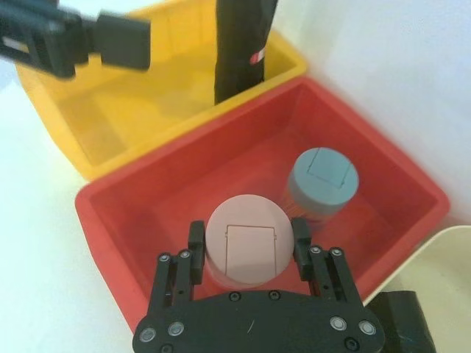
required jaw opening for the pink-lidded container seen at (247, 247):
4.9 centimetres
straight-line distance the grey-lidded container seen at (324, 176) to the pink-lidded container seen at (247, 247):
8.9 centimetres
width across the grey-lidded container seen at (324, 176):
4.8 centimetres
